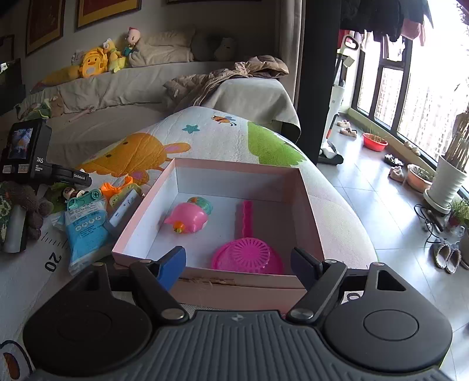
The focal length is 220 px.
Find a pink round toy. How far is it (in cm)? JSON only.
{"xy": [189, 217], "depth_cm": 27.4}
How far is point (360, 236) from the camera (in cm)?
30.8
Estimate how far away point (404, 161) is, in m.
1.934
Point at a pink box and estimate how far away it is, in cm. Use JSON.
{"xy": [284, 221], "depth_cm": 32.1}
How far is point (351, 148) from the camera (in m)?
2.129
